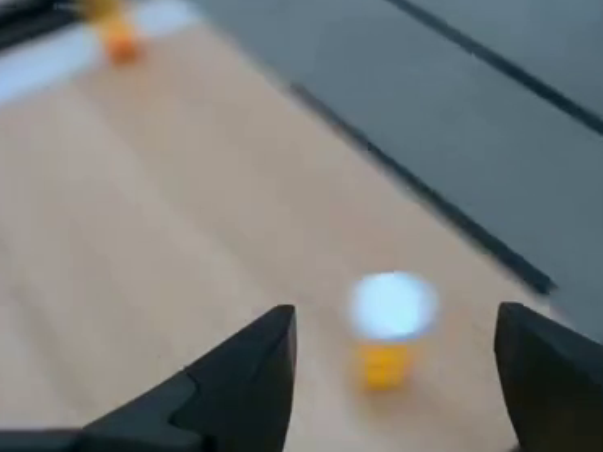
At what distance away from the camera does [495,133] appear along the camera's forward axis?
1.687m

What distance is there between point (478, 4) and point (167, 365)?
2.198 metres

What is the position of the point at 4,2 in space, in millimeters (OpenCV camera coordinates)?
(-358, -271, 671)

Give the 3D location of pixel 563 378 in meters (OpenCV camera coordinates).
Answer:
(0.039, 0.023, 0.074)

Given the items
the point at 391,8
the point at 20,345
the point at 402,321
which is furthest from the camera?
the point at 391,8

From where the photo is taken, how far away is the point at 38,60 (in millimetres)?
627

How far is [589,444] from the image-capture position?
0.068 metres

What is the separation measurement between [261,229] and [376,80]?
4.994ft

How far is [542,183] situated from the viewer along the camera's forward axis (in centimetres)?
155.2

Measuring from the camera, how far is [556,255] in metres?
1.399

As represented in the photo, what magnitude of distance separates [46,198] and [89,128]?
0.094m

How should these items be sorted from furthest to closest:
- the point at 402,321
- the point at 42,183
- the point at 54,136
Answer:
1. the point at 54,136
2. the point at 42,183
3. the point at 402,321

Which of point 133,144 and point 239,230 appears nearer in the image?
point 239,230

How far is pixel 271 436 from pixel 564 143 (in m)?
1.810

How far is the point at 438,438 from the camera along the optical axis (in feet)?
1.161

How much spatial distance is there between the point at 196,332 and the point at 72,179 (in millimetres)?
211

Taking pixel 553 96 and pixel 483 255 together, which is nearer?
pixel 483 255

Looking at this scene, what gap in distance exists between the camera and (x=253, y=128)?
21.54 inches

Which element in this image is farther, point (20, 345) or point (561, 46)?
point (561, 46)

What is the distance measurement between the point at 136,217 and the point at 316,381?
0.222 metres

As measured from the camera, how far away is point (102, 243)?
46.7 cm

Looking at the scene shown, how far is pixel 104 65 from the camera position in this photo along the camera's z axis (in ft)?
2.029

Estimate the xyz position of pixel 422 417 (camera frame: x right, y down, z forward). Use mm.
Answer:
(86, 136, 363)
